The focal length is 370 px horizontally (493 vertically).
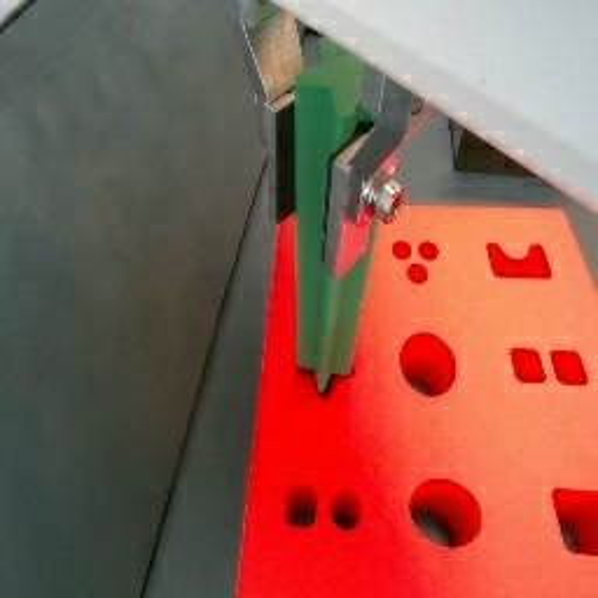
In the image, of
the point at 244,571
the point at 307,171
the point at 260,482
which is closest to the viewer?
the point at 307,171

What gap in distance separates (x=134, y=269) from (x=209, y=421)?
103mm

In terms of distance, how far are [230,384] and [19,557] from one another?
0.149m

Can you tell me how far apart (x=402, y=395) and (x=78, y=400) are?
7.98 inches

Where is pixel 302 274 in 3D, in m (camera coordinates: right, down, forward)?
(0.005, -0.009, 0.168)

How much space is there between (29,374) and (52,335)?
0.022 meters

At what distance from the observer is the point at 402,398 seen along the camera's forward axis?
22.7 cm

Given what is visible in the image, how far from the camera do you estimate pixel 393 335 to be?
0.248 metres

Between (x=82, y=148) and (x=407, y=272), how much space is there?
0.250m

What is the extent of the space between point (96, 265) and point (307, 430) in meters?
0.168

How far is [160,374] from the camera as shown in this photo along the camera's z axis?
0.269 metres

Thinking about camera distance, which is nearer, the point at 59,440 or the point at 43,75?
the point at 59,440

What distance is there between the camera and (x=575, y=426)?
8.33 inches

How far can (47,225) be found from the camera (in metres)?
0.237

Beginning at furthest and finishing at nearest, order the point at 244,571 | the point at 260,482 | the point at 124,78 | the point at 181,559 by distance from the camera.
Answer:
the point at 124,78 → the point at 181,559 → the point at 260,482 → the point at 244,571

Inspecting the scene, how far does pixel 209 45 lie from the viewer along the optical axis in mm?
389

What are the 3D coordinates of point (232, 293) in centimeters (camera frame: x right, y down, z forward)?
(-5.5, -0.6, 33.8)

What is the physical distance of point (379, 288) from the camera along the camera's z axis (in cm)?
26.6

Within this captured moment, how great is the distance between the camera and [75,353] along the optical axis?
9.12 inches

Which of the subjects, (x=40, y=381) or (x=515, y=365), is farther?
(x=515, y=365)

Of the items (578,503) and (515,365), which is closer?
(578,503)

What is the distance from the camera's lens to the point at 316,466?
21.2 centimetres

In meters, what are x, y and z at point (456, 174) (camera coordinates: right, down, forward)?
(0.178, -0.103, 0.392)
